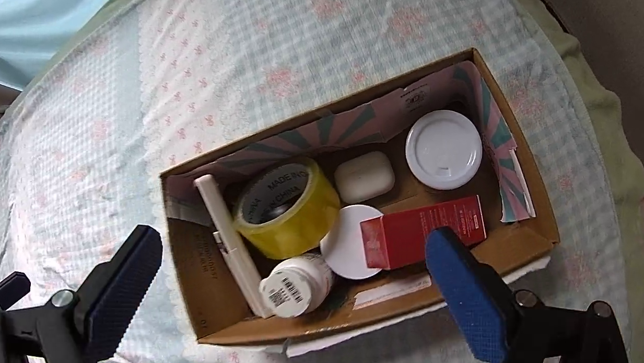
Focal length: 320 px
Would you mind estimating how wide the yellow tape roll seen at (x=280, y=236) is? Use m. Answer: Just about 0.088 m.
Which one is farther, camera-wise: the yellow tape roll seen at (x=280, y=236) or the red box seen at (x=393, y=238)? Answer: Probably the yellow tape roll.
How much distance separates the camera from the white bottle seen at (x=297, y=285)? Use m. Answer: It's roughly 0.219 m from the lens.
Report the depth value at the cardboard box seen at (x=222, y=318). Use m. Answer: About 0.283 m.
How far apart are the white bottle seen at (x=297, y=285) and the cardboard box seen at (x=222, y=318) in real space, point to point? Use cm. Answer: About 12.2 cm.
